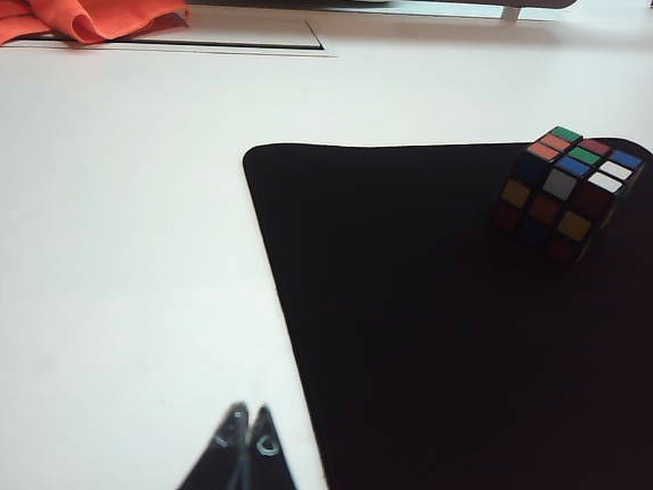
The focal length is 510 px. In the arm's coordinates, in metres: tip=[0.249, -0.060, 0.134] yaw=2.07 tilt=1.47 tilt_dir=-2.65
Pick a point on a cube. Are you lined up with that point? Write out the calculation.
Cube: at (568, 182)
Spot straight below the gripper: below the picture
Offset right in the picture ≈ 0.165 m
Offset up in the picture ≈ 0.202 m
Picture right, in the arm's axes = (cos(yaw), sin(yaw)) = (cos(2.07), sin(2.07)) = (-0.479, 0.878)
Picture up, in the arm's axes = (-sin(yaw), cos(yaw)) = (-0.878, -0.479)
Move = offset right × picture right + offset up × picture up = 0.165 × (-0.479, 0.878) + 0.202 × (-0.878, -0.479) = (-0.256, 0.048) m
New position = tip + move = (0.249, -0.060) + (-0.256, 0.048) = (-0.007, -0.012) m
Distance to move = √((-0.256)² + 0.048²) = 0.260 m
Lined up (within 0.02 m)? 0.260 ≥ 0.02, so no
